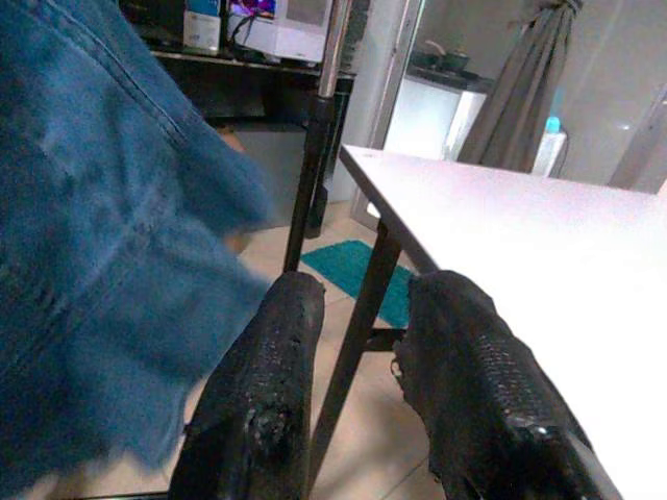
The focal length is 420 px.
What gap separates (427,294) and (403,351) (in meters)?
0.016

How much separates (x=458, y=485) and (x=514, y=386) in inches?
0.73

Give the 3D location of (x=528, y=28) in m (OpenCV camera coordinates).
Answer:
(0.529, -0.587, 1.118)

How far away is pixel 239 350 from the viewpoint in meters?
0.067

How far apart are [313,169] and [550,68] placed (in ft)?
2.750

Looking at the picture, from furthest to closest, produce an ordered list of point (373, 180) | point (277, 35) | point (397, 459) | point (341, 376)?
point (277, 35)
point (397, 459)
point (341, 376)
point (373, 180)

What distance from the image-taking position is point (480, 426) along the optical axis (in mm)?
61

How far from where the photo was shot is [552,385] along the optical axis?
0.214 ft

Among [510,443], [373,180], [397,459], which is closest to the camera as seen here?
[510,443]

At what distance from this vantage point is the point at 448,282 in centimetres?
8.6

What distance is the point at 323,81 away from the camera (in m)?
0.537

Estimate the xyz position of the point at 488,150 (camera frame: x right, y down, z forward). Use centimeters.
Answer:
(45.1, -27.8, 121.0)

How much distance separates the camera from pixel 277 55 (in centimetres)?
115.0

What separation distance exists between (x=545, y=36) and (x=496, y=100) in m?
0.188

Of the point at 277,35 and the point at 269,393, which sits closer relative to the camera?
the point at 269,393

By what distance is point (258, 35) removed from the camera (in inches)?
46.19

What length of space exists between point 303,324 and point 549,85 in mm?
1244

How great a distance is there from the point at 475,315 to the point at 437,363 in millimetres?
11

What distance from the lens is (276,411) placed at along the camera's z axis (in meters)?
0.059

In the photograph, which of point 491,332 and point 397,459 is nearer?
point 491,332

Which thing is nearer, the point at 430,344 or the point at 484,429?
the point at 484,429

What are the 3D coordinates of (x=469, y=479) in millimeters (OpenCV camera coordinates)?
(20, 35, 62)

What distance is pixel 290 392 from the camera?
62mm
